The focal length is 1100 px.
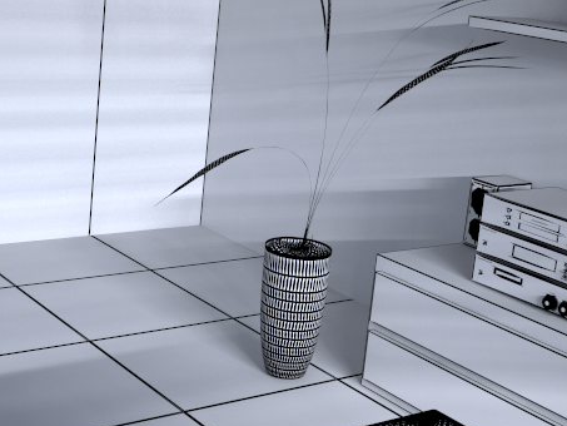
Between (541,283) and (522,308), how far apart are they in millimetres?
89

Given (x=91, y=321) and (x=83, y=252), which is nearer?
(x=91, y=321)

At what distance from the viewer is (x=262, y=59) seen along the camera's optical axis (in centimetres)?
487

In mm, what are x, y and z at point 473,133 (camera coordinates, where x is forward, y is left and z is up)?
(3927, -672, 283)

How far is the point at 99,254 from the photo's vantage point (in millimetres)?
4724

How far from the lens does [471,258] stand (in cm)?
361

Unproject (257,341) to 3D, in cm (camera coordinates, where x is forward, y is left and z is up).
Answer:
(394, 9, -45)

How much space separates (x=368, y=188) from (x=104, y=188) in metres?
1.29

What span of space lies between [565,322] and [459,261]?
21.5 inches

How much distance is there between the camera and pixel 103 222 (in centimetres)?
501

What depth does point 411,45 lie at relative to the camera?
13.6 ft

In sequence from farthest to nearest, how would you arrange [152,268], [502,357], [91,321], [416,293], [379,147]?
[152,268], [379,147], [91,321], [416,293], [502,357]

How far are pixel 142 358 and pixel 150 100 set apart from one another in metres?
1.66

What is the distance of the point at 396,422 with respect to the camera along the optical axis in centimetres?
210

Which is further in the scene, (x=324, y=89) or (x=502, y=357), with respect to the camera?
(x=324, y=89)

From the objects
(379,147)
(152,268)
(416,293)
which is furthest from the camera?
(152,268)

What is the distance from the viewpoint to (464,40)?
3.92 metres

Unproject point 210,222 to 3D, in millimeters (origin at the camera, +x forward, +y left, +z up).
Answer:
(5281, 349, -44)

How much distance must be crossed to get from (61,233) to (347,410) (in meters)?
1.93

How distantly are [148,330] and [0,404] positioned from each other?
0.79m

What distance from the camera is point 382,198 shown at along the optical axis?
4.33 m

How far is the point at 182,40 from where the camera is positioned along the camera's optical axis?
16.5 feet
